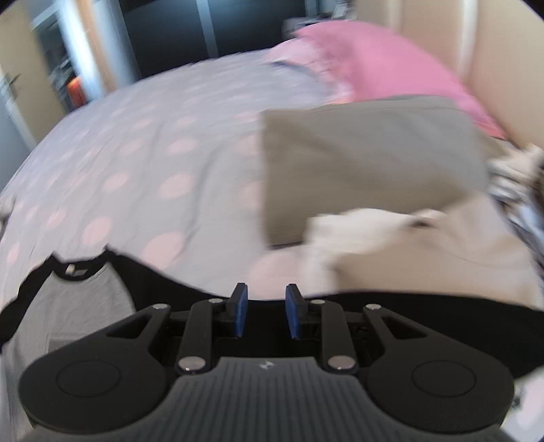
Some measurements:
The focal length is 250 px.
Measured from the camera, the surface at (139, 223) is 40 centimetres away.
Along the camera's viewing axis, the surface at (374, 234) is 23 centimetres out.
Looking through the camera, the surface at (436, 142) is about 35 centimetres away.
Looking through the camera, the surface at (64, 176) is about 57 centimetres away.
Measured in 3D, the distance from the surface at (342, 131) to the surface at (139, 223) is 37 centimetres.
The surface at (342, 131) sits 37 centimetres from the camera.
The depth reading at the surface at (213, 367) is 6 centimetres.
